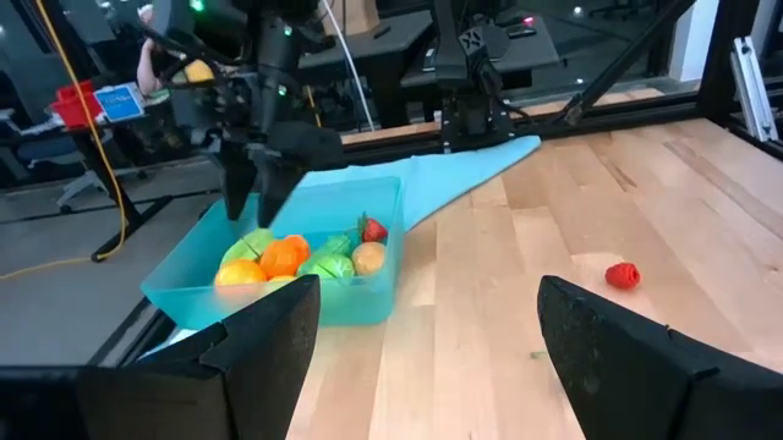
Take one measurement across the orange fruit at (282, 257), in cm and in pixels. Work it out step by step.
True span ≈ 4.5 cm
Endpoints: (260, 259), (298, 257)
Span in the image = sqrt((298 - 260)^2 + (259 - 257)^2) = 38 px
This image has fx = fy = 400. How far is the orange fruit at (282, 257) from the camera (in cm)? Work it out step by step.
Depth = focal length * true span / span in the image = 400 * 4.5 / 38 = 47.4 cm
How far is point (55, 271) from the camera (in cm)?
240.4
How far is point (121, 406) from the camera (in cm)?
4.0
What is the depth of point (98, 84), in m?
2.121
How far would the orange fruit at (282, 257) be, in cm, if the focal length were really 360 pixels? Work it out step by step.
Depth = focal length * true span / span in the image = 360 * 4.5 / 38 = 42.6 cm
